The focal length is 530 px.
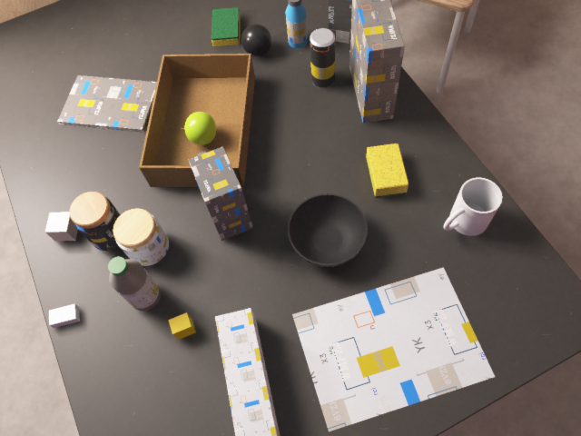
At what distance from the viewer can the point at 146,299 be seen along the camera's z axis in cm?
96.6

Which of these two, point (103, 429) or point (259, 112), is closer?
point (103, 429)

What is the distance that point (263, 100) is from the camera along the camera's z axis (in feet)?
3.992

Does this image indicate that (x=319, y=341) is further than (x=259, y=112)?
No

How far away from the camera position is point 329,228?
1052 millimetres

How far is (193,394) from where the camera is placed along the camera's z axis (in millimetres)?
927

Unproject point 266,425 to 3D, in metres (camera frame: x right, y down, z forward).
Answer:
(-0.037, 0.322, 0.830)

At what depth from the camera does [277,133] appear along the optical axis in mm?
1171

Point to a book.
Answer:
(109, 104)

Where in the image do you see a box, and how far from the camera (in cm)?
(375, 58), 99.8 cm

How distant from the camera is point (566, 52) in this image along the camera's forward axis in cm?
232.1

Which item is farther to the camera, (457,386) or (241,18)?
(241,18)

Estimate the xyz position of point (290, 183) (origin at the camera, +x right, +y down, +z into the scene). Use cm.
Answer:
(0.1, -7.1, 111.0)

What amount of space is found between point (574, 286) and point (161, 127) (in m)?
0.890

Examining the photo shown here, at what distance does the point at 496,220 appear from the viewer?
3.413 feet

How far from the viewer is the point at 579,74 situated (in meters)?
2.259

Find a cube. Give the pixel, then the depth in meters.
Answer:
(61, 227), 1.049 meters

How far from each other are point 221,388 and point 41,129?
28.87 inches

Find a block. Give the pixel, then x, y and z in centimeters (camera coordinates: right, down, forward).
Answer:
[64,315], at (-42.0, 18.1, 99.0)

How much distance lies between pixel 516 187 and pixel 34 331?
1.854 metres

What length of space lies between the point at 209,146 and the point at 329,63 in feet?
1.042
